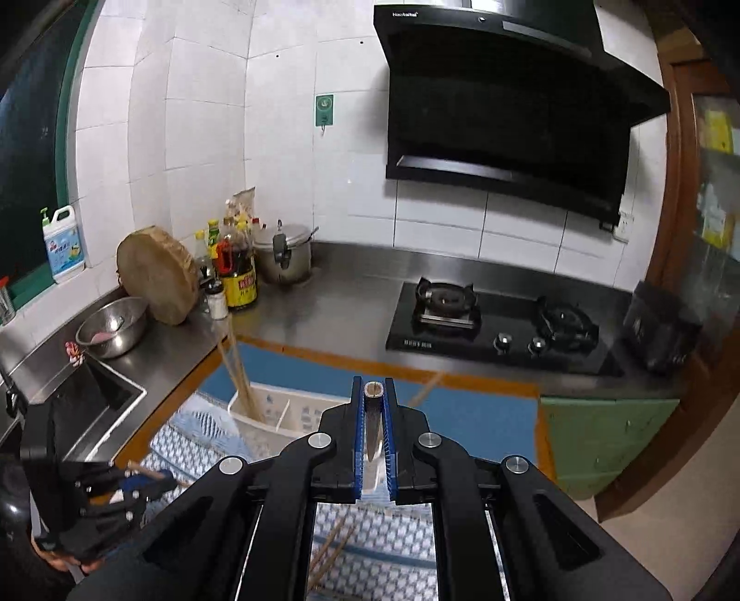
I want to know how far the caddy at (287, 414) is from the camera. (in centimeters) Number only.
36.0
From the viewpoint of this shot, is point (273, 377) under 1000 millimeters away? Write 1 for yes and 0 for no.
1
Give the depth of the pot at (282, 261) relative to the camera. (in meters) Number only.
0.834
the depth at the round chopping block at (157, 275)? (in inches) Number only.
26.2
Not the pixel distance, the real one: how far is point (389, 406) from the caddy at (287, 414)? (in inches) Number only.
11.9
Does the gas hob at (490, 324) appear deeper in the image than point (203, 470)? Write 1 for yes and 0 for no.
1
